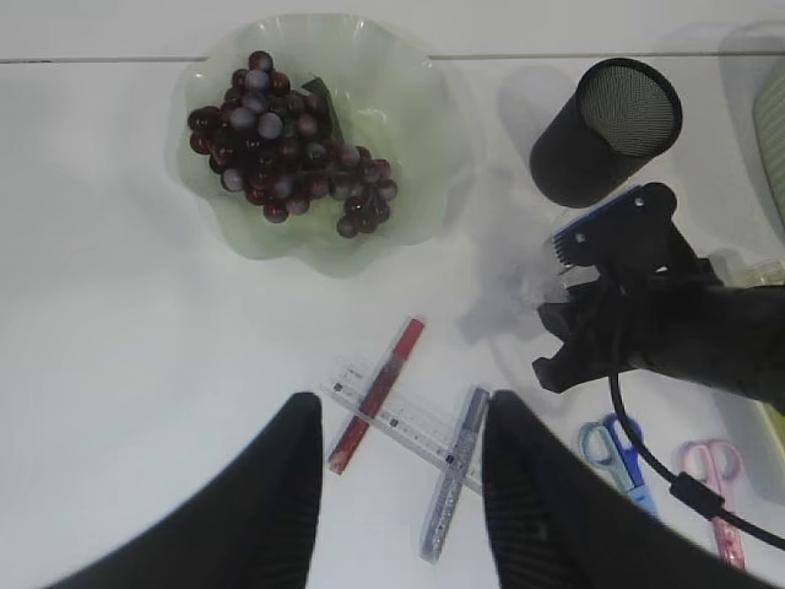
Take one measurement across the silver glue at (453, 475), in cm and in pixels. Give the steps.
Real size ≈ 13.2 cm
Opposite edges: (425, 560), (483, 388)
Size in pixels = √((483 - 425)² + (560 - 388)²) = 182 px
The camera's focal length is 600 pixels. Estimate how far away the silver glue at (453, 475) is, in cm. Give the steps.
Depth = focal length × real size / size in pixels = 600 × 13.2 / 182 = 43.5 cm
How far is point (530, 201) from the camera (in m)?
0.532
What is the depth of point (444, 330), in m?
0.491
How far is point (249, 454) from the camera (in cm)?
9.2
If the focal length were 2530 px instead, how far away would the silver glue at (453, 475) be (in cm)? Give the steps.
Depth = focal length × real size / size in pixels = 2530 × 13.2 / 182 = 183.5 cm
